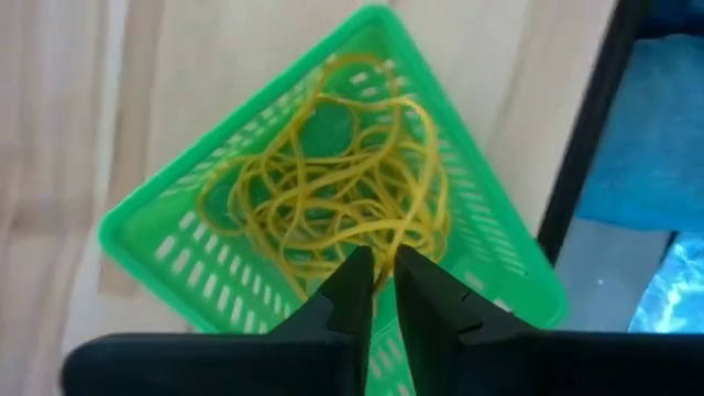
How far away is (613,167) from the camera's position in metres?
0.38

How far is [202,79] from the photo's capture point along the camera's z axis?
15.0cm

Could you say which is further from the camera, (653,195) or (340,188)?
(653,195)

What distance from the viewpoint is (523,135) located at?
0.20 meters

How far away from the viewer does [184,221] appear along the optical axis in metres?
0.15

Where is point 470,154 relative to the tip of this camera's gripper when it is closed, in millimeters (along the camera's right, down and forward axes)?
(32, -36, 20)

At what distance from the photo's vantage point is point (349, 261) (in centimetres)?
9.2

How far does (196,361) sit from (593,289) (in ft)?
4.50

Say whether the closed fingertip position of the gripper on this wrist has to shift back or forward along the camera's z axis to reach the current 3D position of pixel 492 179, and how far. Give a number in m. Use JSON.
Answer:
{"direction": "forward", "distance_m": 0.025}

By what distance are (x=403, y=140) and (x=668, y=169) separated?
37.2cm

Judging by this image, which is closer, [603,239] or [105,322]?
[105,322]

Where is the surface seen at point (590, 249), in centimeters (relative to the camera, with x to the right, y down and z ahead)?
(73.0, 14.8, 109.3)

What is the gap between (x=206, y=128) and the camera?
15.5 cm

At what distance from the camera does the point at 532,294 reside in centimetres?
16.0

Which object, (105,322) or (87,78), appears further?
(105,322)

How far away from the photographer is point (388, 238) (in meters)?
0.17

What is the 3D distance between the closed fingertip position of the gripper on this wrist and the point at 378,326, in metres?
0.10

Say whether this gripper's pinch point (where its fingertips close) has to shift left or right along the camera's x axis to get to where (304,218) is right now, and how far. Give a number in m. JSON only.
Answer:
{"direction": "left", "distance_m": 0.033}

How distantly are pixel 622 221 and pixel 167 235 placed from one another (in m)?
0.48

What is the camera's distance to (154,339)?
35 millimetres

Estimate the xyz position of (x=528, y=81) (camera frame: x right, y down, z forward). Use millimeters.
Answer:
(93, -64, 189)

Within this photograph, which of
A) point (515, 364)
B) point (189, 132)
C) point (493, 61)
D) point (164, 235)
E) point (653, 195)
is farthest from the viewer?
point (653, 195)

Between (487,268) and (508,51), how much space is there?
0.370ft

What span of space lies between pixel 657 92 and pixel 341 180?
39.3 cm

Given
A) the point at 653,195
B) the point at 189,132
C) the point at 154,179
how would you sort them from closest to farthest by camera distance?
the point at 154,179
the point at 189,132
the point at 653,195

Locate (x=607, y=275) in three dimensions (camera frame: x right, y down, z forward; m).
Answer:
(0.815, 0.239, 1.134)

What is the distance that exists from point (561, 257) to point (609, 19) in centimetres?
14.1
